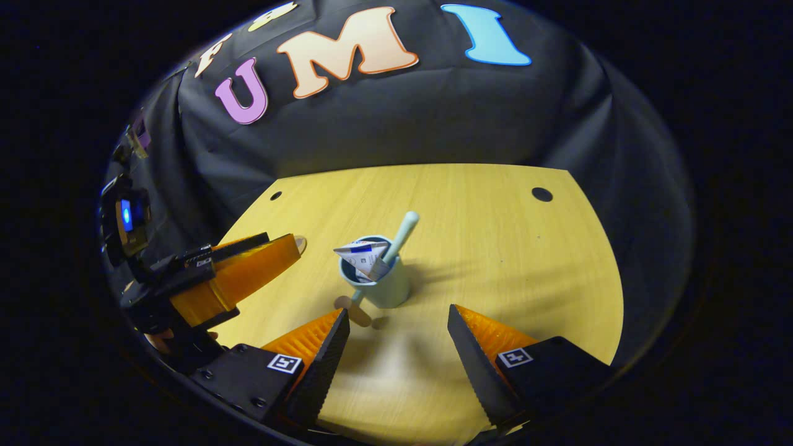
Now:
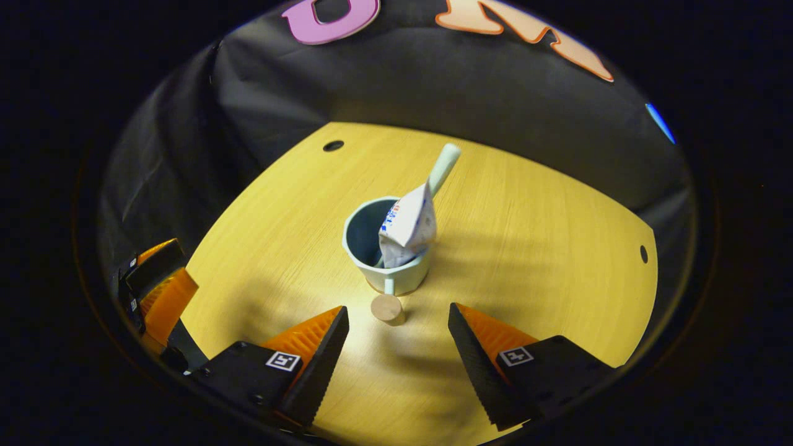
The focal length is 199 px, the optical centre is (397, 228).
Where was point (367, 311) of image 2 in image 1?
hidden
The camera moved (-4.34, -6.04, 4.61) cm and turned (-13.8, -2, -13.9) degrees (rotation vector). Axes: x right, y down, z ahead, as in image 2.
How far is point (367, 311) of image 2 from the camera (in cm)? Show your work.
In image 1: hidden, so can't triangulate
Estimated depth ≈ 26.0 cm
